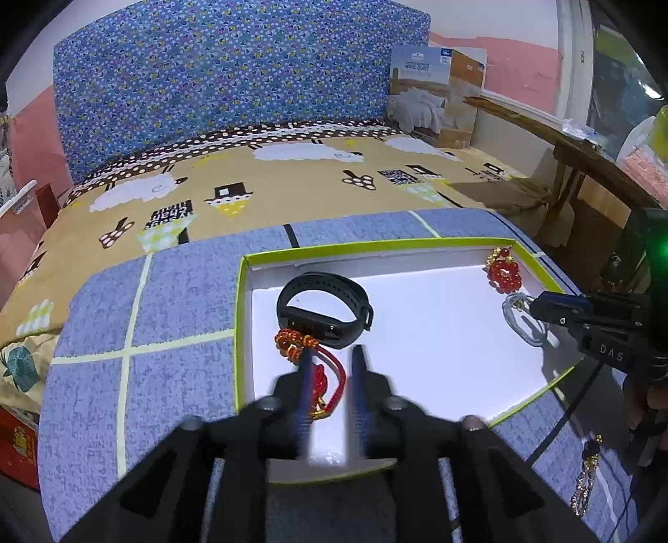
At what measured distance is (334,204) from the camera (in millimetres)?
462

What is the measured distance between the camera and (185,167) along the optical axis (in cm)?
64.6

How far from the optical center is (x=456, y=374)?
0.500 ft

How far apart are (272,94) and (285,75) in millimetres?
115

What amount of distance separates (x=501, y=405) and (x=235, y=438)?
0.164 m

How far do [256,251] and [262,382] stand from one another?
0.131 metres

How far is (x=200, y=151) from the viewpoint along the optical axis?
0.764 m

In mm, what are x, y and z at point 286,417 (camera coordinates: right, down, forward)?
(-15, 44, 78)

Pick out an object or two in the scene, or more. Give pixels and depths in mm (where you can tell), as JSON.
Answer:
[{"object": "wooden table", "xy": [585, 163]}, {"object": "green-rimmed white tray", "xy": [418, 243], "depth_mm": 210}, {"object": "red bead bracelet", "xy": [504, 273]}, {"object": "grey cord necklace", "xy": [522, 321]}, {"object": "black wristband", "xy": [323, 308]}]

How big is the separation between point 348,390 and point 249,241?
0.173 meters

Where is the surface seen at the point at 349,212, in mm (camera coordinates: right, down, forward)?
(33, -133, 443)

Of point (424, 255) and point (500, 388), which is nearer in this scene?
point (500, 388)

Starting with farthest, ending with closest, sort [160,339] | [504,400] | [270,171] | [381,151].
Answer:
[381,151] > [270,171] > [160,339] > [504,400]

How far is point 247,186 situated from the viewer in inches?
20.48

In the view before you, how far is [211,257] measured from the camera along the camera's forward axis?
22.7 cm

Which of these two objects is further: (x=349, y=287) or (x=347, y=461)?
(x=349, y=287)

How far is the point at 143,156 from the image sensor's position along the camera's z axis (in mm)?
774

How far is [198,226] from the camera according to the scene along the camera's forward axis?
0.385 m
